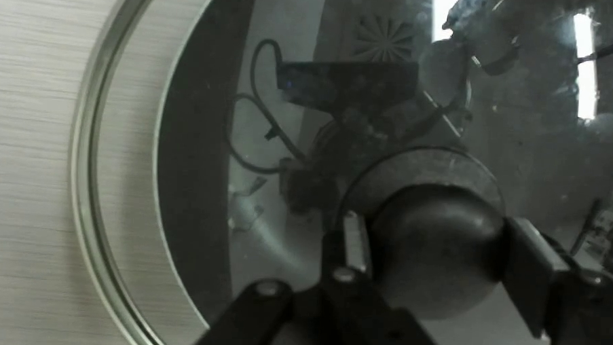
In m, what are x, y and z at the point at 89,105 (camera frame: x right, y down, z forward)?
(-0.078, -0.024, 0.188)

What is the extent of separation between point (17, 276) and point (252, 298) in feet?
0.938

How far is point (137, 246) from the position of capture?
0.331 m

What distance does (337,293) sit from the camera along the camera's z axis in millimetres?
118

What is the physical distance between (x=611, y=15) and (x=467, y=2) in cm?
6.2

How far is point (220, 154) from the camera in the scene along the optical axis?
0.629 ft

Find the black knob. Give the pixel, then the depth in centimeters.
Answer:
[438, 219], 14.8 centimeters

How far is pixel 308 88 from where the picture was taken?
7.23 inches

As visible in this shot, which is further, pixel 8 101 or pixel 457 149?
pixel 8 101

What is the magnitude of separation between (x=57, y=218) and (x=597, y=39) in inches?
12.29

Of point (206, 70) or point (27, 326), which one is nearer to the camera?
point (206, 70)

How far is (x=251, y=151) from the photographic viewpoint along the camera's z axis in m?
0.191

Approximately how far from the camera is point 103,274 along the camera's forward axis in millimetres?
205

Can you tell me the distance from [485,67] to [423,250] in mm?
77

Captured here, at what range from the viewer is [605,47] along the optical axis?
0.190m

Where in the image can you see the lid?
[312, 240]

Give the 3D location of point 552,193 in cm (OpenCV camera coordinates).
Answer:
(10.4, 0.9, 20.3)

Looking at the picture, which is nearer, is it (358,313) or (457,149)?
(358,313)

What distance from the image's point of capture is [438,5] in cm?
17.6
